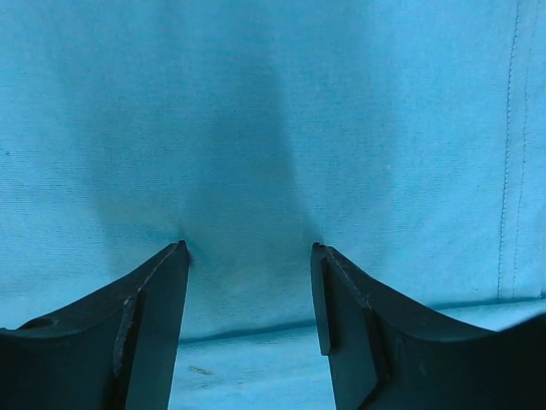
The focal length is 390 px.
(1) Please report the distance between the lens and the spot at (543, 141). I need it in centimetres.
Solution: It's 15.4cm away.
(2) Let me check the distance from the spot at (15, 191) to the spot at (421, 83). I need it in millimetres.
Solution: ~153mm
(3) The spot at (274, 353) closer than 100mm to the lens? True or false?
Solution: False.
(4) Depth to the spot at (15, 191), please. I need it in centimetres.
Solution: Roughly 14.0cm.
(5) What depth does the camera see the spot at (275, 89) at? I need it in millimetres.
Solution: 139mm or so.
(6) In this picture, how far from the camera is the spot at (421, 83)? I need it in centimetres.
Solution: I'd estimate 14.3cm.
